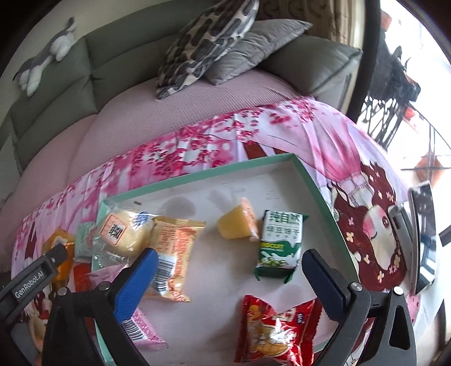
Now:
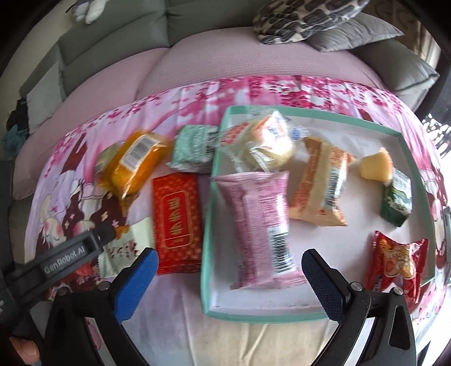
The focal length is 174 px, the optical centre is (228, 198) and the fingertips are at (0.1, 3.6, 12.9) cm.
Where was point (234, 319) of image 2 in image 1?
out of view
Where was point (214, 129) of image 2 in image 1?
[93, 226]
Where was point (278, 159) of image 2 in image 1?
[126, 250]
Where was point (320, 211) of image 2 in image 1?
[152, 295]
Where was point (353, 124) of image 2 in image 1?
[218, 173]
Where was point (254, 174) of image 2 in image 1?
[107, 269]
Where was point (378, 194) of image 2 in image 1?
[253, 249]
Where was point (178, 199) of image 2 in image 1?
[85, 285]
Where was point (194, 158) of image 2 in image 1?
[84, 254]
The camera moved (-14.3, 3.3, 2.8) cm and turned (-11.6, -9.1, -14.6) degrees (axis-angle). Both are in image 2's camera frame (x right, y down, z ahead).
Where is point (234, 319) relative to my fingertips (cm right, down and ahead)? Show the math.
In image 1: out of view, so can't triangulate
Depth: about 11.6 cm
Right of the camera: about 0.5 cm
Down from the camera: about 9.8 cm
From the fingertips = (right, down, depth) - fingertips = (0.5, 9.8, 11.6) - (0.1, 3.6, 12.9) = (0.4, 6.2, -1.3) cm
If I closed now, would that point be between the fingertips? no
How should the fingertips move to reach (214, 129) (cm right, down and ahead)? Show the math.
In image 1: (93, 226)
Lens distortion: too large to triangulate
Depth: about 19.1 cm
Right of the camera: about -1.6 cm
Down from the camera: about -8.0 cm
From the fingertips = (right, down, depth) - fingertips = (-1.6, -8.0, 19.1) - (0.1, 3.6, 12.9) = (-1.7, -11.6, 6.2) cm
If I closed now, would that point be between the fingertips? no
